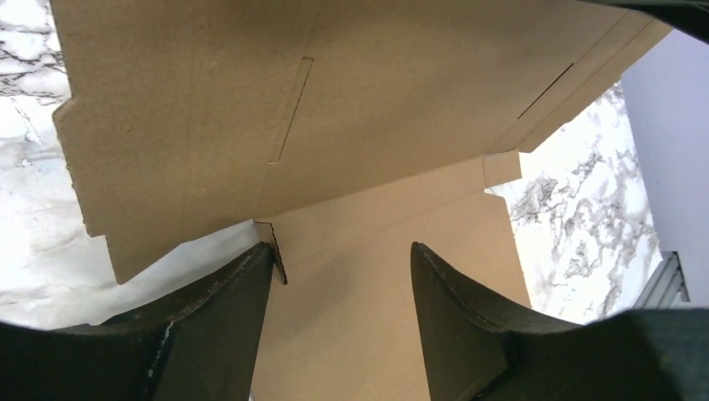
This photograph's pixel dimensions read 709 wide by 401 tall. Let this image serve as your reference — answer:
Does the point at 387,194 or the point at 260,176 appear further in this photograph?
the point at 387,194

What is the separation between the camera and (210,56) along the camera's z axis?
0.088m

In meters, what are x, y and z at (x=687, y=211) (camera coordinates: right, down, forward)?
(0.527, 0.011, 0.573)

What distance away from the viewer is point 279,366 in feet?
0.570

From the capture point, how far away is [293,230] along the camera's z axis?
188 mm

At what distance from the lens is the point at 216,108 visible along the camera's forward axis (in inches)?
4.07

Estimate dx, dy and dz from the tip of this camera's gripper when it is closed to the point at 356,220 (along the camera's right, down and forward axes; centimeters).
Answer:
(0.6, -1.0, 6.4)

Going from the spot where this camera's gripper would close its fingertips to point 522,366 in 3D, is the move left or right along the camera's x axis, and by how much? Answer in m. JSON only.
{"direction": "right", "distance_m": 0.031}

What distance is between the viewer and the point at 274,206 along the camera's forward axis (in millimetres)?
175

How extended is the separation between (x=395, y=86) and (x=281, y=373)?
142 mm

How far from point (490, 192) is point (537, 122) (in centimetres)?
6.6

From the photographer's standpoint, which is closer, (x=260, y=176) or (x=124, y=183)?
(x=124, y=183)

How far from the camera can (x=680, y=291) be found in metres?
0.605

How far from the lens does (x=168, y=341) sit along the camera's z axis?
65 mm

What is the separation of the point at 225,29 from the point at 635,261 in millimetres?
610

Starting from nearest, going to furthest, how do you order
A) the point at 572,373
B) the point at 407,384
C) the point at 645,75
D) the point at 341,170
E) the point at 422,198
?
1. the point at 572,373
2. the point at 341,170
3. the point at 407,384
4. the point at 422,198
5. the point at 645,75

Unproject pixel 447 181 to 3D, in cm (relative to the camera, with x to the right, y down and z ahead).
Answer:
(6.6, -1.7, 26.7)

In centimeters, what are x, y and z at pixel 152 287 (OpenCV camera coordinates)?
(-8.5, 3.4, 14.8)

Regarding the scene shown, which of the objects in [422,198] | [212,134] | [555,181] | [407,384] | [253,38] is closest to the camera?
[253,38]

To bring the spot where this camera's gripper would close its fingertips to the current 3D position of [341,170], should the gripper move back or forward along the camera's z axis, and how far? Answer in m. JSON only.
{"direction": "forward", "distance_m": 0.032}

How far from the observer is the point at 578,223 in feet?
1.331

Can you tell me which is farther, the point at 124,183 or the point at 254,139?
the point at 254,139

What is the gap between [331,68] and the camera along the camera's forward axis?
0.377 ft

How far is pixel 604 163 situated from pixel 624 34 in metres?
0.332

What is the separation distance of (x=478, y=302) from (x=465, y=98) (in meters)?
0.129

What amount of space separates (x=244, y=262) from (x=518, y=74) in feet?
0.534

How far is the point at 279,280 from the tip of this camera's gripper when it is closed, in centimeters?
4.8
